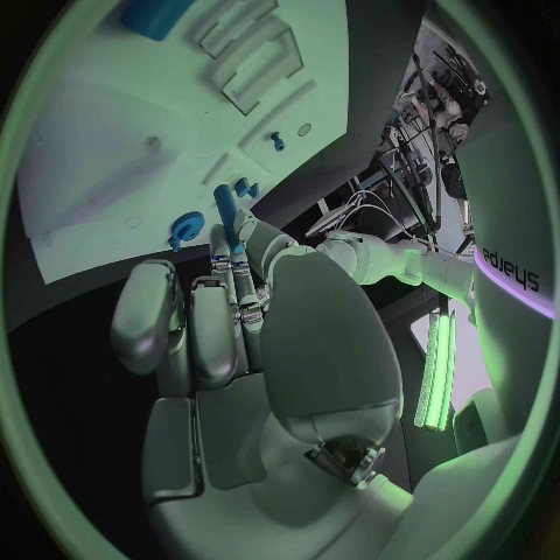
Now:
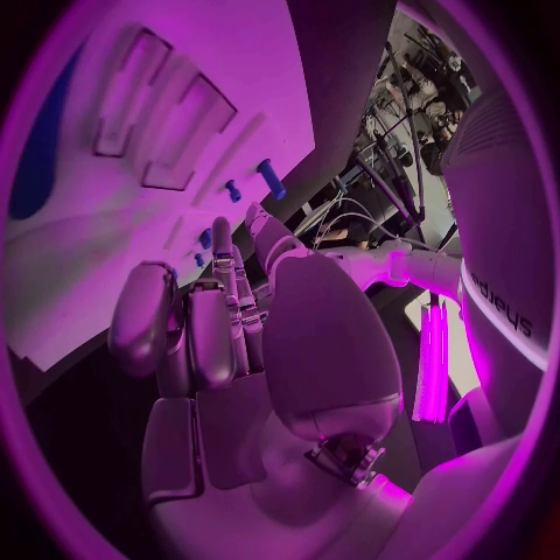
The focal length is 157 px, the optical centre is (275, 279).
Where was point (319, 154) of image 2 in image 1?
[346, 144]
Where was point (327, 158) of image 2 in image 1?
[354, 148]
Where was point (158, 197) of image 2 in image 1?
[218, 119]
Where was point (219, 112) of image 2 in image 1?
[291, 62]
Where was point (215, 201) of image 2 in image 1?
[259, 147]
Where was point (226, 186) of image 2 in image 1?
[272, 136]
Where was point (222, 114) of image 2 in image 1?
[292, 65]
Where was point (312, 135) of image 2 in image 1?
[346, 118]
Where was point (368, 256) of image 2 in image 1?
[385, 247]
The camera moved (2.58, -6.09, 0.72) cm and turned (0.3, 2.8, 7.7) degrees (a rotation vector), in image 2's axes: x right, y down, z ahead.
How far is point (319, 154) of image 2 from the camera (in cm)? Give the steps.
Same point in image 1: (346, 144)
Lens distortion: too large to triangulate
Depth ~ 29.6 cm
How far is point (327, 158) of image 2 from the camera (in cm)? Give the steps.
Same point in image 1: (354, 148)
Lens distortion: too large to triangulate
Depth ~ 34.3 cm
